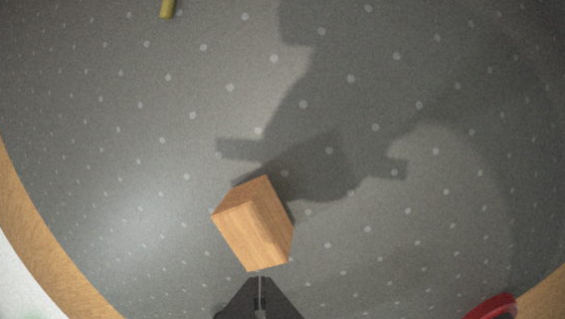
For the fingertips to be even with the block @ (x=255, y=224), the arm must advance 0.027 m.
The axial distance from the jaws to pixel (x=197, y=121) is 0.065 m.
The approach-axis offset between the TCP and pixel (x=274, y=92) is 0.050 m.
